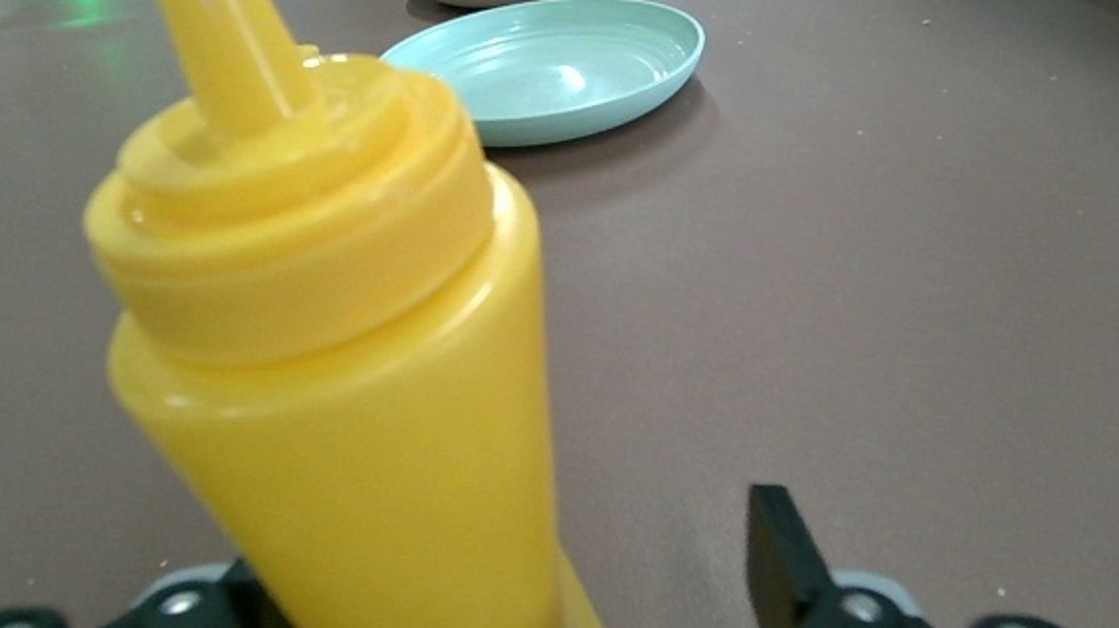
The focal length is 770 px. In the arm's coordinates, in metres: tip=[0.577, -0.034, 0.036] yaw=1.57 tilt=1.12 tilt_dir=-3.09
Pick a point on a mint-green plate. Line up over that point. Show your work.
Mint-green plate: pixel (551, 70)
Where the gripper would land: (575, 601)
Error right in the picture ≈ -0.020 m
Error up in the picture ≈ 0.354 m
Picture right, in the arm's axes = (cos(yaw), sin(yaw)) = (cos(1.57), sin(1.57)) = (0.001, 1.000)
Picture up, in the arm's axes = (-sin(yaw), cos(yaw)) = (-1.000, 0.001)
Move = error right × picture right + error up × picture up = -0.020 × (0.001, 1.000) + 0.354 × (-1.000, 0.001) = (-0.354, -0.020) m
Target = tip + move = (0.577, -0.034) + (-0.354, -0.020) = (0.223, -0.054) m
Distance to move = √((-0.354)² + (-0.020)²) = 0.355 m
Lined up before the move (within 0.02 m)? 0.355 ≥ 0.02, so no
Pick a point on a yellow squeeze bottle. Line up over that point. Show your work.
Yellow squeeze bottle: pixel (317, 258)
Where the gripper would land: (575, 601)
Error right in the picture ≈ -0.001 m
Error up in the picture ≈ -0.057 m, ignoring height (the point only appears above the landing spot because of the viewpoint)
Picture right, in the arm's axes = (cos(yaw), sin(yaw)) = (cos(1.57), sin(1.57)) = (0.001, 1.000)
Picture up, in the arm's axes = (-sin(yaw), cos(yaw)) = (-1.000, 0.001)
Move = error right × picture right + error up × picture up = -0.001 × (0.001, 1.000) + (-0.057) × (-1.000, 0.001) = (0.057, -0.001) m
Target = tip + move = (0.577, -0.034) + (0.057, -0.001) = (0.634, -0.035) m
Distance to move = √(0.057² + (-0.001)²) = 0.057 m
Lined up before the move (within 0.02 m)? 0.057 ≥ 0.02, so no
